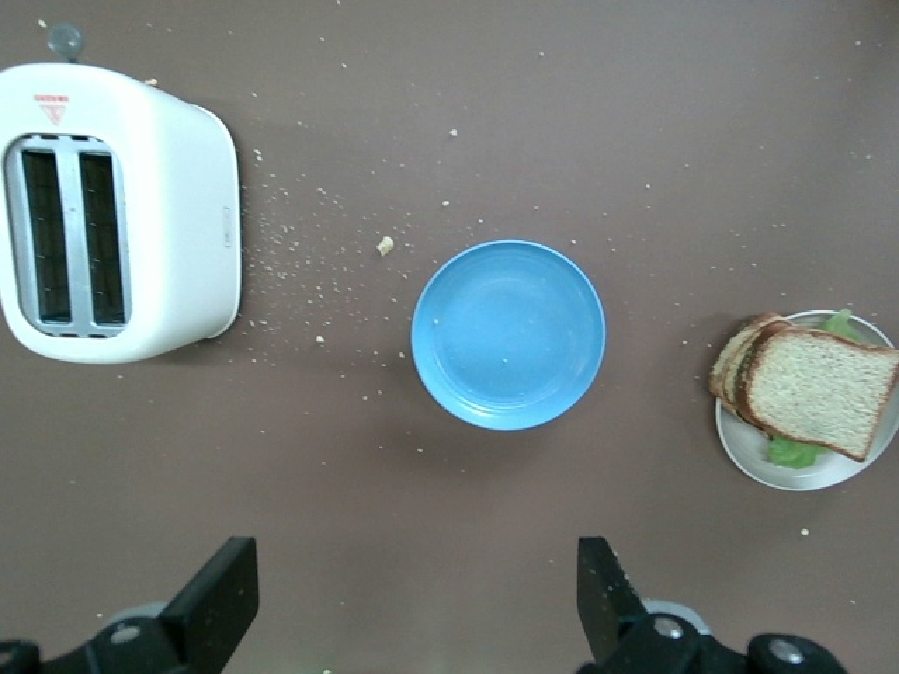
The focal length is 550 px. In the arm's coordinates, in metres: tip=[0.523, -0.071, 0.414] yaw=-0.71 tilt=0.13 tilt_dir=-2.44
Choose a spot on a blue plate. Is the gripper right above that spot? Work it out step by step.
Blue plate: at (507, 322)
Going straight down, the gripper lands at: (452, 316)
Offset right in the picture ≈ 0.058 m
Offset up in the picture ≈ -0.007 m
Picture right, in the arm's axes = (cos(yaw), sin(yaw)) = (cos(-0.71), sin(-0.71)) = (0.758, -0.652)
Picture up, in the arm's axes = (-sin(yaw), cos(yaw)) = (0.652, 0.758)
Move = offset right · picture right + offset up · picture up = 0.058 · (0.758, -0.652) + (-0.007) · (0.652, 0.758) = (0.039, -0.043) m
Goal = tip + move = (0.523, -0.071) + (0.039, -0.043) = (0.562, -0.114) m
Length of the move = √(0.039² + (-0.043)²) = 0.058 m
Lined up (within 0.02 m)? 0.058 ≥ 0.02, so no
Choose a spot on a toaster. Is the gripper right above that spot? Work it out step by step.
Toaster: at (120, 190)
Going straight down, the gripper lands at: (452, 316)
Offset right in the picture ≈ -0.237 m
Offset up in the picture ≈ 0.126 m
Picture right, in the arm's axes = (cos(yaw), sin(yaw)) = (cos(-0.71), sin(-0.71)) = (0.758, -0.652)
Picture up, in the arm's axes = (-sin(yaw), cos(yaw)) = (0.652, 0.758)
Move = offset right · picture right + offset up · picture up = -0.237 · (0.758, -0.652) + 0.126 · (0.652, 0.758) = (-0.097, 0.250) m
Goal = tip + move = (0.523, -0.071) + (-0.097, 0.250) = (0.426, 0.179) m
Length of the move = √((-0.097)² + 0.250²) = 0.268 m
Lined up (within 0.02 m)? 0.268 ≥ 0.02, so no
